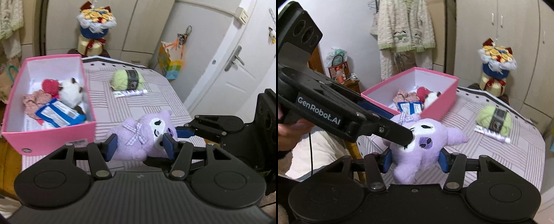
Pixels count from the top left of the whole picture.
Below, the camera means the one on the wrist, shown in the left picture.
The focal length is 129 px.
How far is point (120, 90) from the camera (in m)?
0.466
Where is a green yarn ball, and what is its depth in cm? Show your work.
Pixel: (125, 80)
Endpoints: (127, 69), (127, 90)
Apparent size = 90 - 69 = 21 px
Real size ≈ 7.8 cm
Distance from the camera = focal length * real size / apparent size = 129 * 7.8 / 21 = 47.9 cm
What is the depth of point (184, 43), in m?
0.872
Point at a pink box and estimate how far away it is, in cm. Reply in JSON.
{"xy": [51, 136], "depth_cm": 19.7}
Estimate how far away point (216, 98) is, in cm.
97.3
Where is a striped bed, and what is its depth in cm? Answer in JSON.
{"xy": [138, 107], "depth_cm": 46.1}
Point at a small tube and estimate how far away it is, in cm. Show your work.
Pixel: (130, 93)
Endpoints: (113, 94), (147, 92)
Apparent size = sqrt((147 - 113)^2 + (94 - 92)^2) = 34 px
Real size ≈ 13.4 cm
Distance from the camera = focal length * real size / apparent size = 129 * 13.4 / 34 = 50.8 cm
